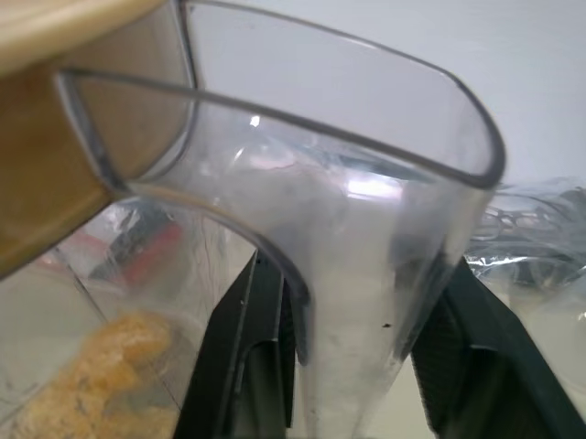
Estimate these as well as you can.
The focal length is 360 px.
Roughly how far is point x=521, y=329 from point x=428, y=410 in the actual scene (mm)? A rough figure will do. Tell me briefly.
Answer:
My estimate is 25 mm.
What's the depth to point x=434, y=331 (mm)? A rough figure will do. Tell me briefly.
Answer:
It's 67 mm away.
How far from the camera would you say point x=526, y=289 is (mm)? A rough figure will do. Tell me briefly.
Answer:
Close to 368 mm.
Not the pixel distance, the real one: how far is point x=434, y=331 from point x=281, y=283 (mm)? A rough figure will do. Tell me briefly.
Answer:
Roughly 30 mm.
Let me know the depth of point x=281, y=283. I need it in mm. A rough figure will do. Tell me briefly.
Answer:
About 68 mm.
Check whether point x=515, y=298 lies at a greater depth than point x=243, y=312. Return a boolean.
Answer:
True
How far away from the viewer does point x=521, y=329 sit (mm)? A rough figure will do. Tell me briefly.
Answer:
Close to 68 mm.
